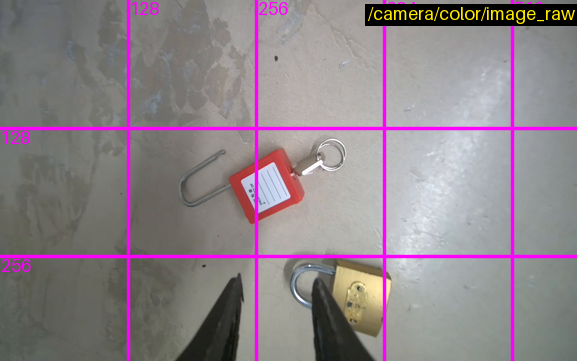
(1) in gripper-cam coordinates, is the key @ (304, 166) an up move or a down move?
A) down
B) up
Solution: B
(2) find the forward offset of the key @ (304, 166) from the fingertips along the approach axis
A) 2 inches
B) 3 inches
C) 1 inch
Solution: B
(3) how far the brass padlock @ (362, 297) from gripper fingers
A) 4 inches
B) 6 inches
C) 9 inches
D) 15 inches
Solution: A
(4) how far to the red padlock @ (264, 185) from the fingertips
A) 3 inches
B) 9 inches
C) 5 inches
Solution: A
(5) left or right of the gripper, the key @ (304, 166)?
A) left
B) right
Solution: B
